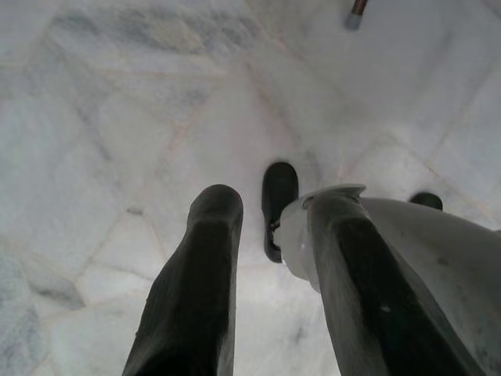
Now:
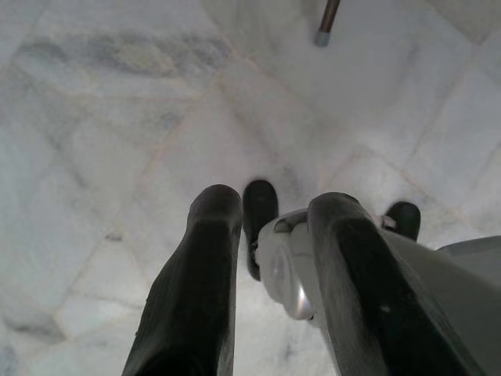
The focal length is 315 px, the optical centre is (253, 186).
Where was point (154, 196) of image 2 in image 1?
[176, 172]
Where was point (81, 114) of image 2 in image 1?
[108, 88]
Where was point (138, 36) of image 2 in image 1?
[168, 12]
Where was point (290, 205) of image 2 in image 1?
[310, 189]
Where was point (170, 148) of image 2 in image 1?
[194, 126]
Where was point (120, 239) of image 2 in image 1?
[141, 213]
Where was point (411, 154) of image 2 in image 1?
[437, 145]
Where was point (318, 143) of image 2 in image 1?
[343, 129]
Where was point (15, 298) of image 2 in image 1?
[39, 263]
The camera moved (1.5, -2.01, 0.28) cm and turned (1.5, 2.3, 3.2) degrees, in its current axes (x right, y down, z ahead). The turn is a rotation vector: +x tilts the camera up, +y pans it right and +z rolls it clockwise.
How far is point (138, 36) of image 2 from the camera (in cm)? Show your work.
Match in image 1: (168, 12)
Lens distortion: small
Corrected for the turn = (168, 12) rotated by (-1.5, -2.3, -3.2) degrees = (146, 26)
Disparity in y = 26 − 36 = -10 px
Pixels from centre = 26 − 186 = -160 px
Depth = (focal length × move down − pixels from centre × move ahead) ÷ disparity = (315 × (-2.01) − (-160) × 0.28) ÷ (-10) = (-633.15 − (-44.8)) ÷ (-10) = -588.35 ÷ (-10) = 58.8 cm
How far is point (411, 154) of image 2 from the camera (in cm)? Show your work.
Match in image 1: (437, 145)
Lens distortion: small
Corrected for the turn = (437, 145) rotated by (-1.5, -2.3, -3.2) degrees = (418, 145)
Disparity in y = 145 − 154 = -9 px, too small to triangulate
Estimated depth ≈ 62.3 cm
